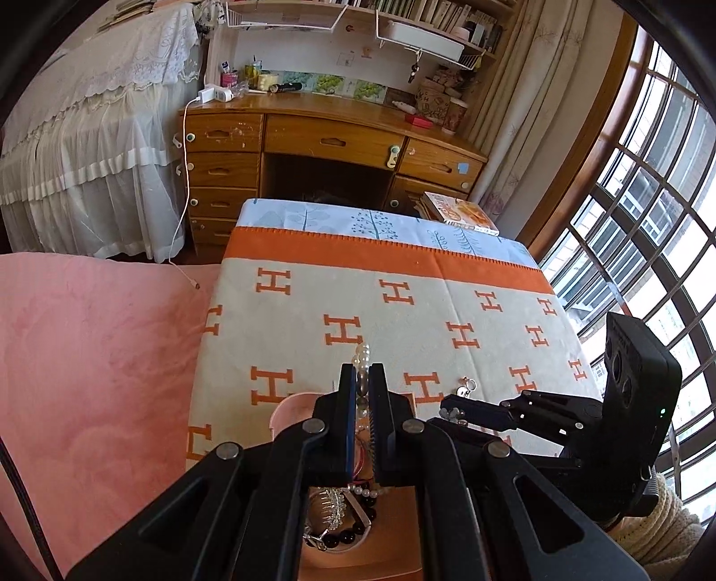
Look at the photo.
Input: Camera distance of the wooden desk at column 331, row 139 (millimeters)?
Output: 829 mm
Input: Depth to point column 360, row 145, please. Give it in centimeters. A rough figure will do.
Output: 85 cm
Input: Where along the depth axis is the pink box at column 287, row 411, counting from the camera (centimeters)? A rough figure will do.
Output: 23 cm
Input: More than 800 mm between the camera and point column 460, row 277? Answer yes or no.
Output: no
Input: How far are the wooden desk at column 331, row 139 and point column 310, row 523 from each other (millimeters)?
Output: 999 mm
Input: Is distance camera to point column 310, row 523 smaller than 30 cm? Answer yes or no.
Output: yes
